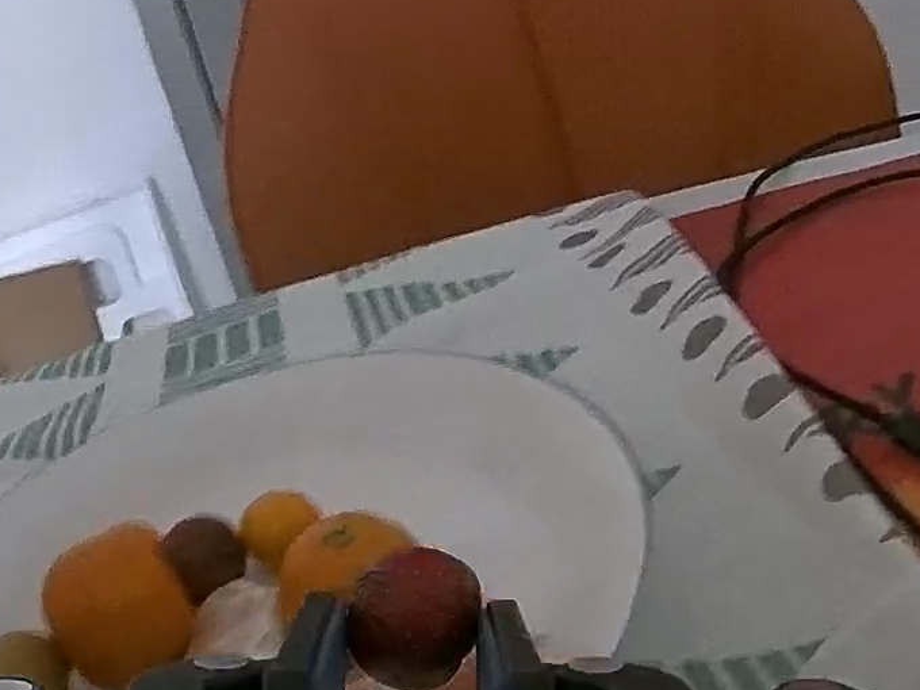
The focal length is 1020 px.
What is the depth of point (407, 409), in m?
0.308
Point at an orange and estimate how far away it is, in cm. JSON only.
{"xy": [115, 604], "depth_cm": 24.6}
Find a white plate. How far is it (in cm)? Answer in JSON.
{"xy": [498, 468], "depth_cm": 27.7}
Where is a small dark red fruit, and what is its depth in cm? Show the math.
Pixel: (416, 609)
Edges: (386, 686), (440, 552)
Size in pixels = sqrt((440 - 386)^2 + (686 - 552)^2) = 144 px
Actual size ≈ 2.0 cm
Distance from the camera = focal length * actual size / size in pixels = 1020 * 2.0 / 144 = 14.2 cm
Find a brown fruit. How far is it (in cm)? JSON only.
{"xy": [204, 548], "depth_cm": 27.8}
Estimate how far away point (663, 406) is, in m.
0.314
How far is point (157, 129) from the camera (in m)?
1.649
